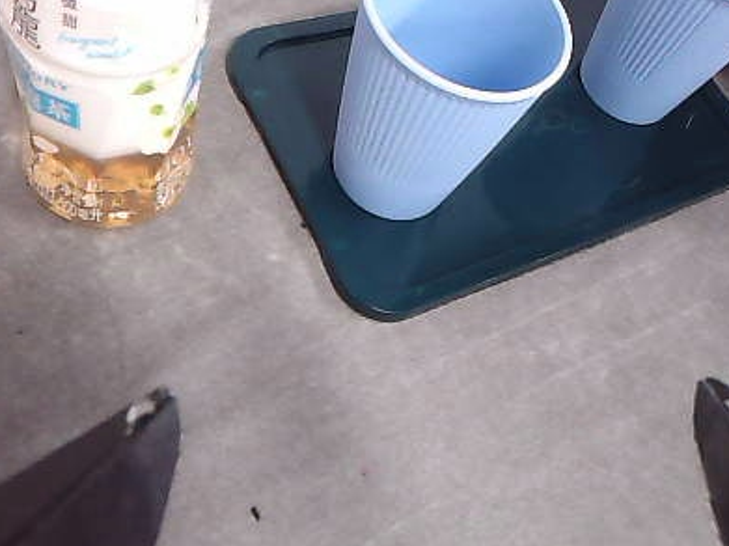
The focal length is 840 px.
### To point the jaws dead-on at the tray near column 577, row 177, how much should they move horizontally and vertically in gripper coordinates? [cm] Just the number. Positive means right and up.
[7.0, -6.8]

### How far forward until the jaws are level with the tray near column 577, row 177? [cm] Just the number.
30.9

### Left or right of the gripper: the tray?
right

